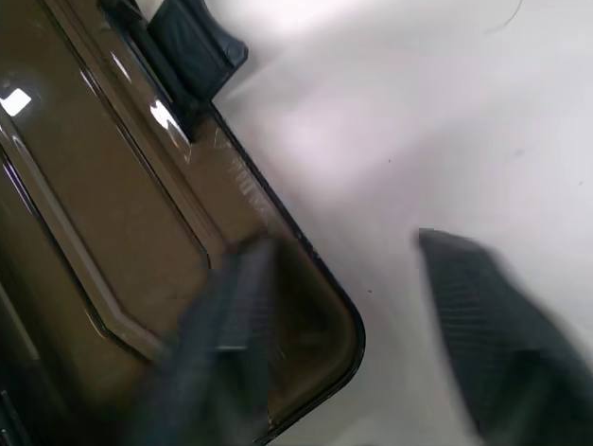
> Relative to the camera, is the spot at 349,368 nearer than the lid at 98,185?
Yes
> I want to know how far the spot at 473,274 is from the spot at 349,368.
Around 3.6 cm
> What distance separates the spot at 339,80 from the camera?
Around 12.3 cm
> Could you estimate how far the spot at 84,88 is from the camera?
Around 11.4 cm
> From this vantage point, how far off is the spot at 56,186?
Around 10.9 cm
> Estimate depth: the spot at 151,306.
Around 10.4 cm
